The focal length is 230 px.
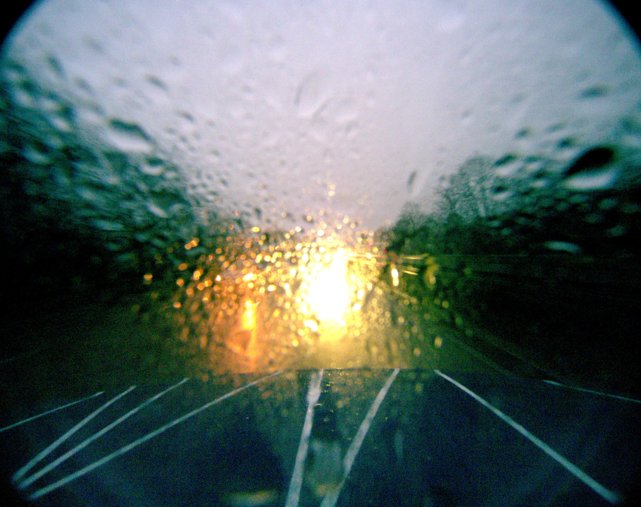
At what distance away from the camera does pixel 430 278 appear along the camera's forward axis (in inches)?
319

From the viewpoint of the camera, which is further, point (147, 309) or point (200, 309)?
point (147, 309)

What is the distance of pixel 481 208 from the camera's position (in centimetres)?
3337

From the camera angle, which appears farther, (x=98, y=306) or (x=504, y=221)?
(x=504, y=221)

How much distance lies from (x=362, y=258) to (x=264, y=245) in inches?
1144

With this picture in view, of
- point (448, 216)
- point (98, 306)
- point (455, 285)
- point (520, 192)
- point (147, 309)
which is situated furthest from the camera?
point (448, 216)

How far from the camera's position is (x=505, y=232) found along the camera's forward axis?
2542 centimetres

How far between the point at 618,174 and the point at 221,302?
25701 mm

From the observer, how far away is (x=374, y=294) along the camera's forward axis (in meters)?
9.00

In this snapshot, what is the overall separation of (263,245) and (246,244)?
40.3 ft

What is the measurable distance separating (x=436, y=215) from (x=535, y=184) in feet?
67.1

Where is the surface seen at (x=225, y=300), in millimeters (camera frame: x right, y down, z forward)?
(-4077, 1901, 9569)

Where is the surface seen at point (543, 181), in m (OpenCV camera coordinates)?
(21.94, -7.33, 22.29)

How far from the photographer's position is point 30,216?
34.3ft

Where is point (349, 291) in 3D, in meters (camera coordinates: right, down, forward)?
(1.18, 1.51, 9.55)

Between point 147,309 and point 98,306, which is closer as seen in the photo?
point 147,309

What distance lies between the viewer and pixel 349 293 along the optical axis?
9.27 m

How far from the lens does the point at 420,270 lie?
9.43m

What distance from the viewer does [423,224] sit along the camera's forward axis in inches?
2371

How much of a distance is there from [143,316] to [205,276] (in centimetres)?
1419

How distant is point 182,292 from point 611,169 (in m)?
30.3

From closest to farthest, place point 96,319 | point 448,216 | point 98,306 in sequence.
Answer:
point 96,319
point 98,306
point 448,216

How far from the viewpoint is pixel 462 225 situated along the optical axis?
41.9 meters
